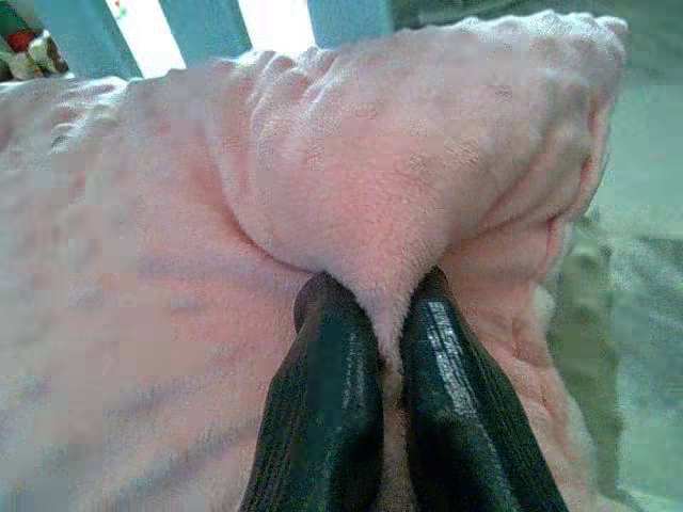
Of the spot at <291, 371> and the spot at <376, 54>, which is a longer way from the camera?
My answer is the spot at <376, 54>.
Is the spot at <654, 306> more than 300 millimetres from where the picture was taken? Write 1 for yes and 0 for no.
1
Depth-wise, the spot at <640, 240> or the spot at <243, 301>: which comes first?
That would be the spot at <243, 301>.
